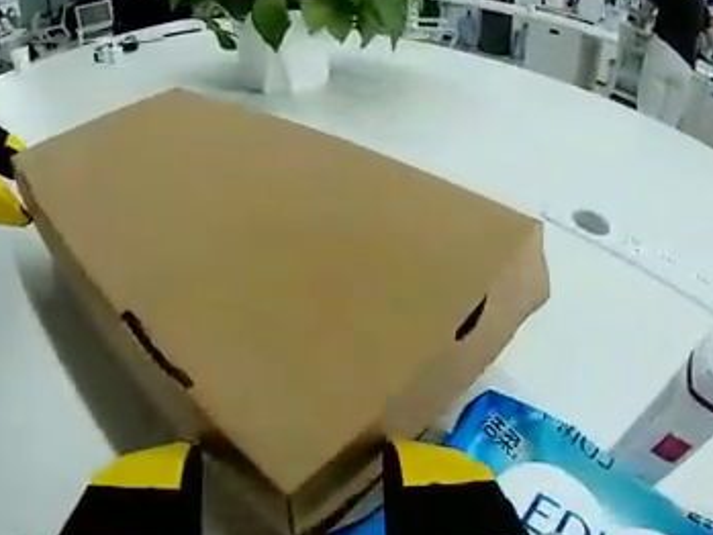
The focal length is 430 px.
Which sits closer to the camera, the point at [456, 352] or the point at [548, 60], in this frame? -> point at [456, 352]
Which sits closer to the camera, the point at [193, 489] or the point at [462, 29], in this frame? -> point at [193, 489]
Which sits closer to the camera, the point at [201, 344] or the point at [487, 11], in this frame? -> point at [201, 344]
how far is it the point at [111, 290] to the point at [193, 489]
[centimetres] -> 8.1
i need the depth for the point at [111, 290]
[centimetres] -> 13.2
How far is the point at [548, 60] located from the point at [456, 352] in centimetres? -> 306.1
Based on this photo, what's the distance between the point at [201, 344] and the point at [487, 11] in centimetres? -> 510.6
